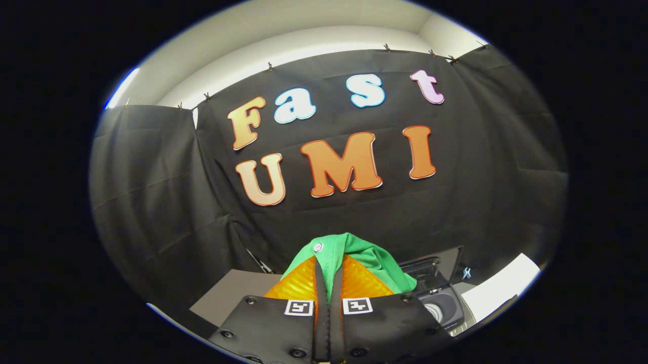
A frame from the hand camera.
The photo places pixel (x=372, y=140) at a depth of 796 mm.
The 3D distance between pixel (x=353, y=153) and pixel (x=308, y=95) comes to 459 mm.
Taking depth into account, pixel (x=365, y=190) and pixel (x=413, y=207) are 306 mm apart.
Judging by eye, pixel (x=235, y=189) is 989 mm from the camera.
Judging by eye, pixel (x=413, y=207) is 851 mm from the camera.
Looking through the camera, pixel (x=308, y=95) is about 772 mm away.
